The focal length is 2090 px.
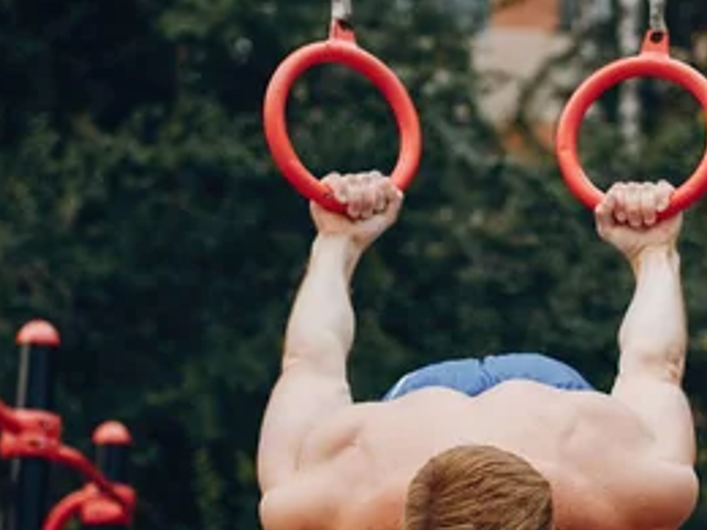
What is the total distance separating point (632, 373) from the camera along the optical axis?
319cm

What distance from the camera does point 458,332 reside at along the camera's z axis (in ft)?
30.1

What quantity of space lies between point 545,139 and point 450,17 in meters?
3.47

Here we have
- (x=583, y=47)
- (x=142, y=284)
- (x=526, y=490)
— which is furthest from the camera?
(x=583, y=47)

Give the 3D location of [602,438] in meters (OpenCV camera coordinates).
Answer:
(0.37, 0.26, 3.08)

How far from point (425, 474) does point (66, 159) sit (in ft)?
20.1

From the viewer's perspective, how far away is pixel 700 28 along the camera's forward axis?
45.8 ft

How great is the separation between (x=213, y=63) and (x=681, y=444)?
6379 millimetres

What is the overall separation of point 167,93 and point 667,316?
6.51 meters

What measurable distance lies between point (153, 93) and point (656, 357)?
653cm

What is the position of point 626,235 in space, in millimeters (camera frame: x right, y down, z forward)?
(431, -47, 3271)

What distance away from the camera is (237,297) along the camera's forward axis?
9056mm

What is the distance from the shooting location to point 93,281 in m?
8.79

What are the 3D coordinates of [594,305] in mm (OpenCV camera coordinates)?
(1077, 183, 9301)

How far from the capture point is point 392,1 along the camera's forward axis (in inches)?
388

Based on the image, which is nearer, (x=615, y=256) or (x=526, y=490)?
(x=526, y=490)

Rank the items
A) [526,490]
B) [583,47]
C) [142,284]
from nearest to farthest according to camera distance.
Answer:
[526,490]
[142,284]
[583,47]

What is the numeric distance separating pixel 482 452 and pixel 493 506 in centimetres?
11

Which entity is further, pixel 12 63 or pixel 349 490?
pixel 12 63

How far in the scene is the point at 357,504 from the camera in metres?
3.06

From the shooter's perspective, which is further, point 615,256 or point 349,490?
point 615,256

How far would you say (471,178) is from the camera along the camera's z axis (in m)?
9.37

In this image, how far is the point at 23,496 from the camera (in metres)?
4.92
